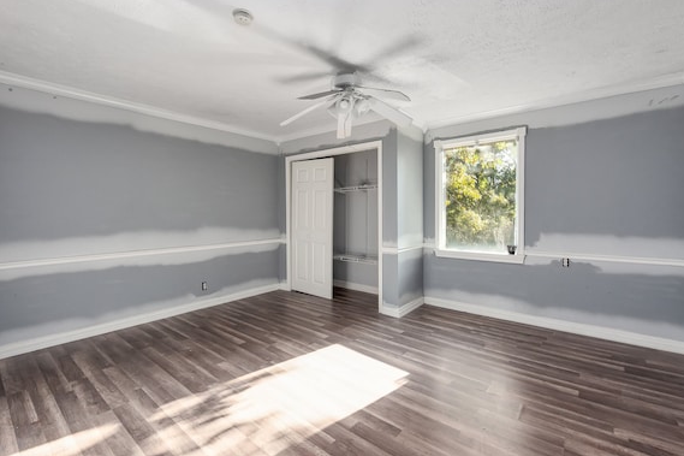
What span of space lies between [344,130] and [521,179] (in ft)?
7.86

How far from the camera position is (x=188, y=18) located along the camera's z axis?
218cm

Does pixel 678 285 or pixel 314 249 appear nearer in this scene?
pixel 678 285

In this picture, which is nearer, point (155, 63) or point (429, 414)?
point (429, 414)

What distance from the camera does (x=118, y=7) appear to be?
81.0 inches

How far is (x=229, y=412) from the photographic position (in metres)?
2.31

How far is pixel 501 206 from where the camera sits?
14.5ft

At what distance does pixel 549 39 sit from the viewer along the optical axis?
8.45 feet

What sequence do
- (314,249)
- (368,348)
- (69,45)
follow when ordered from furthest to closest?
(314,249)
(368,348)
(69,45)

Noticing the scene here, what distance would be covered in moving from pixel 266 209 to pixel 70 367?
3.34 m

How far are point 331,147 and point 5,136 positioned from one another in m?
3.64

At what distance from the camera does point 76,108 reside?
3417mm

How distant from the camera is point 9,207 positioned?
3.02m

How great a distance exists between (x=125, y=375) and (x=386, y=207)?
3.38m

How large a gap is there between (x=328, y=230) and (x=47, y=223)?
3409mm

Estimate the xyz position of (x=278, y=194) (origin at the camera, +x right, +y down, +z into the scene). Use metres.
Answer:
(-1.12, -0.58, 5.75)

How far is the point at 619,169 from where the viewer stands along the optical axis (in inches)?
144

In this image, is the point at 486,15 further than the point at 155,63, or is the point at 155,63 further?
the point at 155,63

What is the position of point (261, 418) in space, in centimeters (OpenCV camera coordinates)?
(-56, 131, 225)

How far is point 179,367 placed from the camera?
9.55 ft

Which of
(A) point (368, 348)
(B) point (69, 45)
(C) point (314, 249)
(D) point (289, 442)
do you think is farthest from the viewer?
(C) point (314, 249)

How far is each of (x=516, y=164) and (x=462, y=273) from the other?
1.55m

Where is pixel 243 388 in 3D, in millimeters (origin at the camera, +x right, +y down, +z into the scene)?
(-796, 1285, 2626)
